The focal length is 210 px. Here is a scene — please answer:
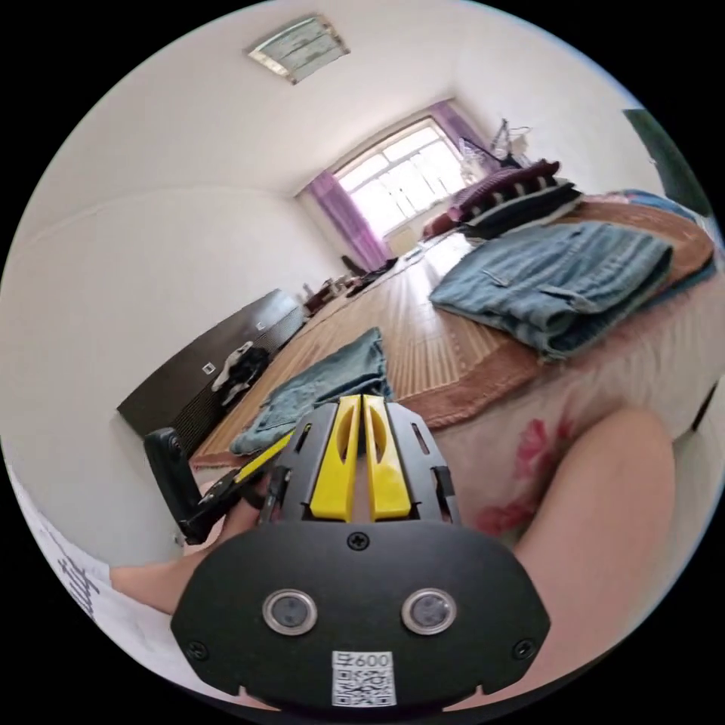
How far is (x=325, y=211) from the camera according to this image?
14.093ft

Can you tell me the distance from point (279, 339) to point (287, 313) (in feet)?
1.659

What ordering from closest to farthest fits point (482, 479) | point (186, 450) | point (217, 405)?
point (482, 479) < point (186, 450) < point (217, 405)

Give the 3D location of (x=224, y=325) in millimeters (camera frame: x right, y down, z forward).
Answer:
(-1471, -468, 1969)

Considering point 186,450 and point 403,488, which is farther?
point 186,450

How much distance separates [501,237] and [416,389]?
603 mm

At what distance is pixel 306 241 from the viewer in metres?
3.956

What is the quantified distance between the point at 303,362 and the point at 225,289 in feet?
6.463

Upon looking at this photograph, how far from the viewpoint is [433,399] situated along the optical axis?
0.303 meters

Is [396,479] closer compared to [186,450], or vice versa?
[396,479]

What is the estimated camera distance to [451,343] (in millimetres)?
378

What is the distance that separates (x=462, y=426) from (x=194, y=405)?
1.951 meters

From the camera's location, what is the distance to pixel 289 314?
282.2cm

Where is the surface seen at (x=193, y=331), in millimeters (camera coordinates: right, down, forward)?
(-1654, -371, 1682)

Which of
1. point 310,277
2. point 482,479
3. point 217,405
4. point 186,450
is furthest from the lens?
point 310,277

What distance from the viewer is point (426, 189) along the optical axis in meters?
3.768

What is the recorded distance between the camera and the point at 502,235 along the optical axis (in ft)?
1.781

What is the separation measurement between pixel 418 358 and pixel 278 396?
0.475 metres

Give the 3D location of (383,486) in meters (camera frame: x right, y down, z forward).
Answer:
(0.007, 0.039, 0.065)

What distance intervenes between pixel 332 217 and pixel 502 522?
225.68 inches

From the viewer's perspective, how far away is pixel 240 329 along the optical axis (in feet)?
6.935

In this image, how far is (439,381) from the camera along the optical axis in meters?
0.327

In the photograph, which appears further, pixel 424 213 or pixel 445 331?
pixel 424 213
